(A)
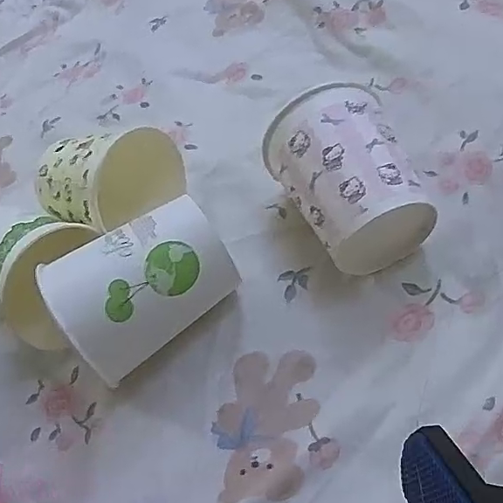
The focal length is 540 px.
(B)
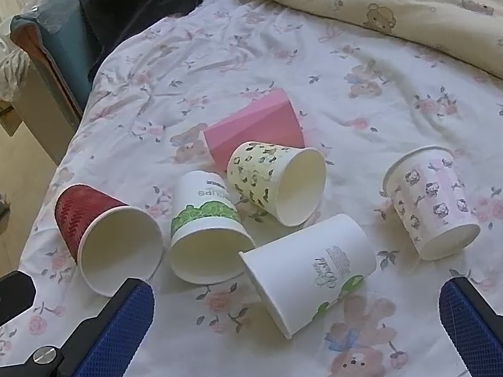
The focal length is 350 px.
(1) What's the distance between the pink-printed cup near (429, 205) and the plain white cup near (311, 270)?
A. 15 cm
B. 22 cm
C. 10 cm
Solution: C. 10 cm
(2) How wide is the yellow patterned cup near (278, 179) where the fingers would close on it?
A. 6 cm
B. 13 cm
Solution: A. 6 cm
